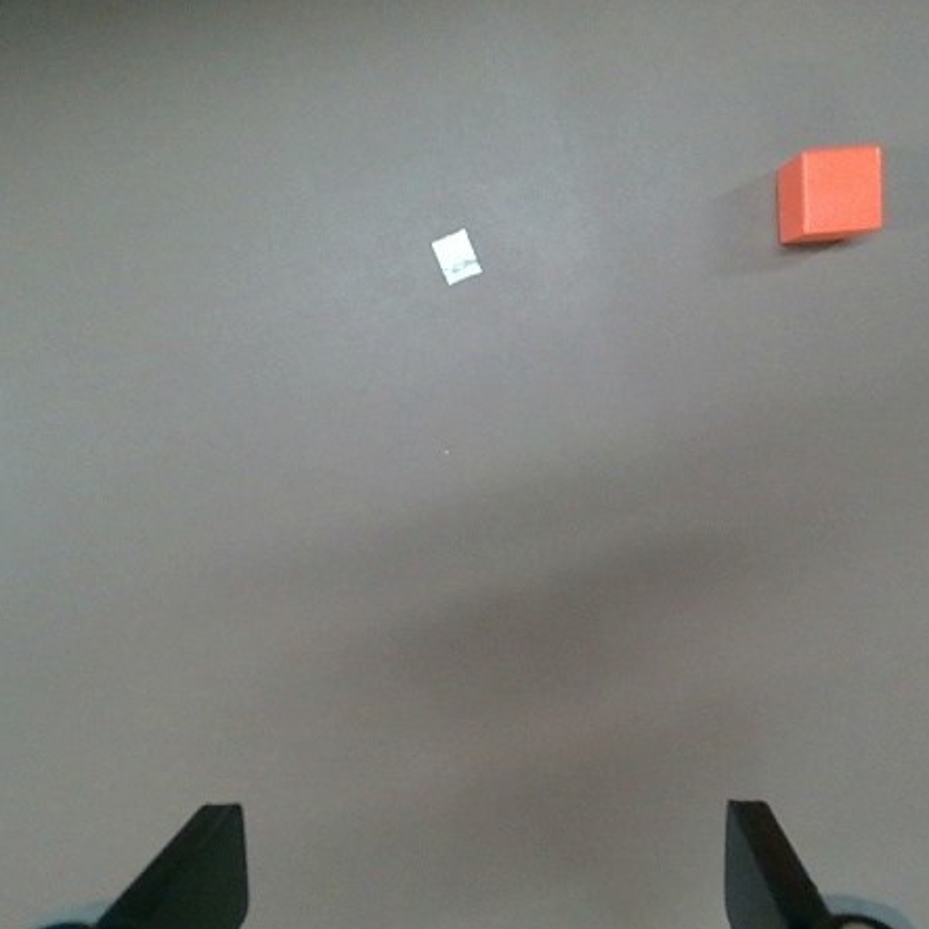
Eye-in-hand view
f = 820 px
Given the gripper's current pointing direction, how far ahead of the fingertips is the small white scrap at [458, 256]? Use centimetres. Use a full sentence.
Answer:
To be level with the small white scrap at [458, 256], the gripper must still advance 39.5 centimetres.
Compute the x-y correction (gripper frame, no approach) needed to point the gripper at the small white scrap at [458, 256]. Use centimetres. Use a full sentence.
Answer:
To line the gripper up with the small white scrap at [458, 256] in its own frame, it should move 4.4 centimetres left and 19.9 centimetres up.
